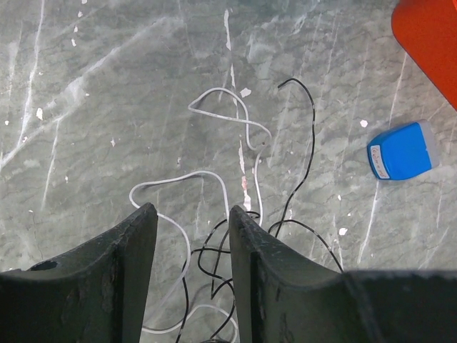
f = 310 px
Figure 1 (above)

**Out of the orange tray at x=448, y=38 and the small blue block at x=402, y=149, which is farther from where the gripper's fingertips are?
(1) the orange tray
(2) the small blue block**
(1)

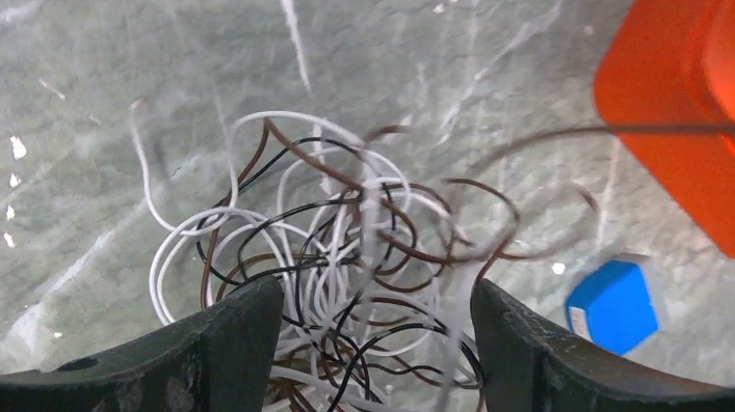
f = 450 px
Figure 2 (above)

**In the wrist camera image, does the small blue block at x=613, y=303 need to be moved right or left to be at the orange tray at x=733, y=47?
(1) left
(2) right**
(2)

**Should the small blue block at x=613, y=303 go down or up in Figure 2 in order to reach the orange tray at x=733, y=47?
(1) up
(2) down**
(1)

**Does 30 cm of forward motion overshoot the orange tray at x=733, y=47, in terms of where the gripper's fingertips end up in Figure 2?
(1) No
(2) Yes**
(2)

